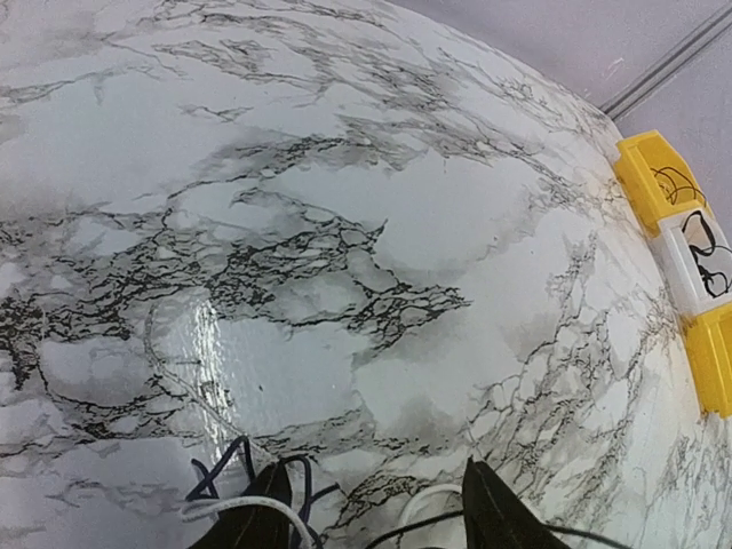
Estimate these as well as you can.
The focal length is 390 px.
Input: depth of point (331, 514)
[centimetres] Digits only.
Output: 11.7
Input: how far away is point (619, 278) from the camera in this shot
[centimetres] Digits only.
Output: 29.6
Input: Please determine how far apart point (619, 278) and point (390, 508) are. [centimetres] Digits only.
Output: 28.5
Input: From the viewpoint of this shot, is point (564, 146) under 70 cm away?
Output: Yes.
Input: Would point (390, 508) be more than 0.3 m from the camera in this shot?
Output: No.
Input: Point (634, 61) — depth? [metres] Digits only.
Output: 0.491
